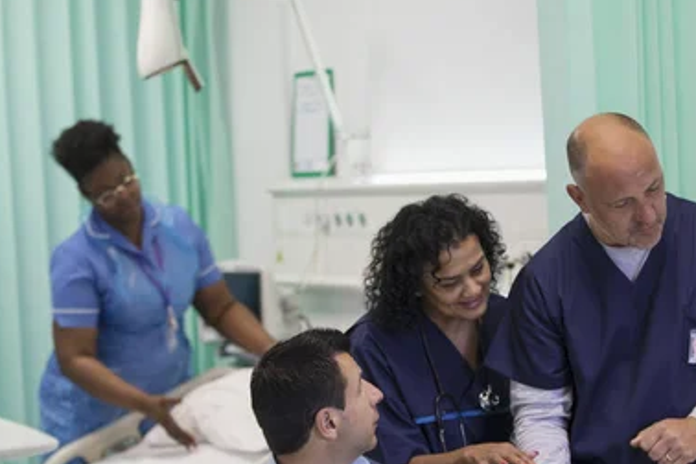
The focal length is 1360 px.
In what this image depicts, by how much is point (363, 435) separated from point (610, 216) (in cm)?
57

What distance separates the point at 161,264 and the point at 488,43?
1.30 meters

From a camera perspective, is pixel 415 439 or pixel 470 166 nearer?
pixel 415 439

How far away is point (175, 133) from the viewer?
5057 mm

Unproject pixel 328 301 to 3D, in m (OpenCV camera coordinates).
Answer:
(-0.07, 0.25, 4.98)

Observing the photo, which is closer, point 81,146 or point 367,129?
point 81,146

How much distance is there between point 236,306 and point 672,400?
1840mm

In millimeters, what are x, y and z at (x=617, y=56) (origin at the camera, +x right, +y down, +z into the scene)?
(564, -368, 2838)

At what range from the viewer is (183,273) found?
385cm

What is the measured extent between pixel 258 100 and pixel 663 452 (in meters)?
3.27

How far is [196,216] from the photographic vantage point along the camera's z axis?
16.8ft

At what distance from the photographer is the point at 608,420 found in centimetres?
237

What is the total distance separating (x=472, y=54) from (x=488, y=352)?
213 centimetres

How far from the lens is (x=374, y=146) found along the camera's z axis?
4.81 m

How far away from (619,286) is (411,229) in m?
0.39

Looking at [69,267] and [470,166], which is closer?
[69,267]

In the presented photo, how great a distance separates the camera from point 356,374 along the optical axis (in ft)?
7.10

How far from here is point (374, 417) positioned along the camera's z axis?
2.14 meters

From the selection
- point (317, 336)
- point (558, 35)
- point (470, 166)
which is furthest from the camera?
point (470, 166)

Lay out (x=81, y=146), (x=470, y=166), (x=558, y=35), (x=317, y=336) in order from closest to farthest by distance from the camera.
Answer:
(x=317, y=336) → (x=558, y=35) → (x=81, y=146) → (x=470, y=166)

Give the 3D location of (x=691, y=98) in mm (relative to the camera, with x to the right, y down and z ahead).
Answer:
(753, -293, 2966)

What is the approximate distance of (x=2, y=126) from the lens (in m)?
4.64

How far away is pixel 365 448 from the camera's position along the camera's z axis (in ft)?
7.05
